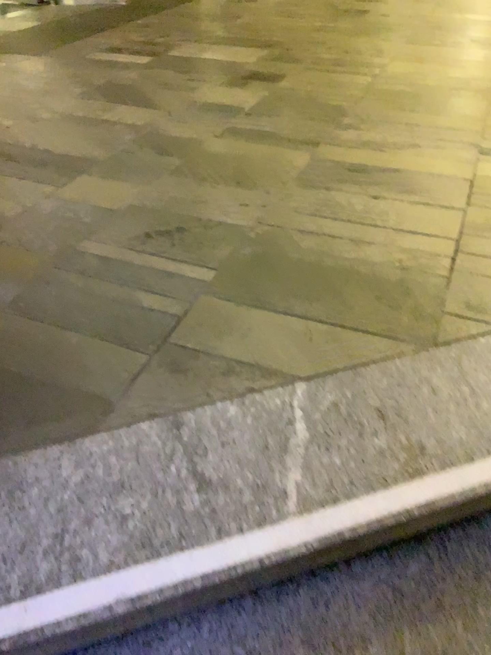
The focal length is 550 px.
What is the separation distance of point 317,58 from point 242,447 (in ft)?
10.0

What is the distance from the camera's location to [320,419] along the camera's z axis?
1.12 m

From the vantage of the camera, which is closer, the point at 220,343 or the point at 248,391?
the point at 248,391

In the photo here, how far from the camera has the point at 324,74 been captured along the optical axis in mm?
3150

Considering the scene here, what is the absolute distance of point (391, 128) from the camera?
244cm

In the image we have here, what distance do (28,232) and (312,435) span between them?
1.17 m

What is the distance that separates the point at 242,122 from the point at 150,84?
814 millimetres

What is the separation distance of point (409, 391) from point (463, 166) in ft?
4.26

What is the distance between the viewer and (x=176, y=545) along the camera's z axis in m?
0.91

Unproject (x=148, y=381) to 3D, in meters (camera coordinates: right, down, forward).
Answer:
(-0.21, 0.13, 1.21)

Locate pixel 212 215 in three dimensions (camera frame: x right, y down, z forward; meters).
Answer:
(-0.11, -0.35, 1.80)

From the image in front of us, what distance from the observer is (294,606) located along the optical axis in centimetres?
97

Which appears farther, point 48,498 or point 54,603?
point 48,498

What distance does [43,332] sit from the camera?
4.42 ft

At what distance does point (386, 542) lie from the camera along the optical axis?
1.03 m

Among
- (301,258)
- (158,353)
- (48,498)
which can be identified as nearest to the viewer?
(48,498)

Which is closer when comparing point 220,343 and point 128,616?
point 128,616

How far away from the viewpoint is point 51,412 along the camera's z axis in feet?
3.76

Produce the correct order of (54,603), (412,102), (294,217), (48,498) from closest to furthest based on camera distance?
(54,603) → (48,498) → (294,217) → (412,102)

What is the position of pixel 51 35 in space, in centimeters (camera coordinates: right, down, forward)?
(-144, -213, 409)

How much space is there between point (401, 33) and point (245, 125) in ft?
7.33

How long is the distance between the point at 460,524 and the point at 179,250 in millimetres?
1027

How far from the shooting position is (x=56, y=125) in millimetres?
2527
